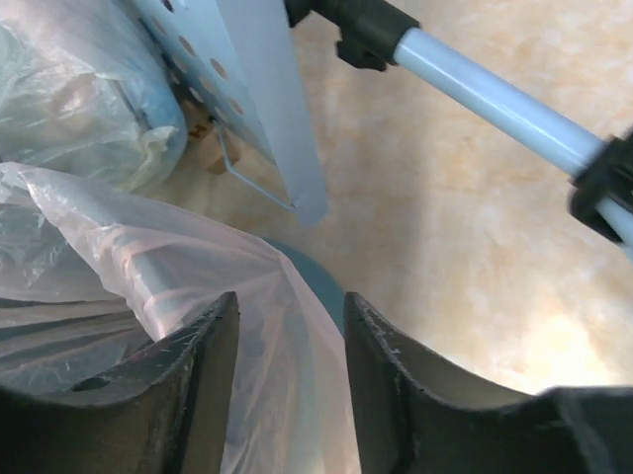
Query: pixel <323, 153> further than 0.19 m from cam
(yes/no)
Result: yes
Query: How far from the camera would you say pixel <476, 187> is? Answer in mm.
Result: 367
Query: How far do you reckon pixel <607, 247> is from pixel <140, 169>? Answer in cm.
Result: 38.1
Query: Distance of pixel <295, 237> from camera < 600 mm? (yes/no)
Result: yes
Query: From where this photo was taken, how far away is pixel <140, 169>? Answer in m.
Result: 0.364
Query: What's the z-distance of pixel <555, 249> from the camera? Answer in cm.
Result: 34.4
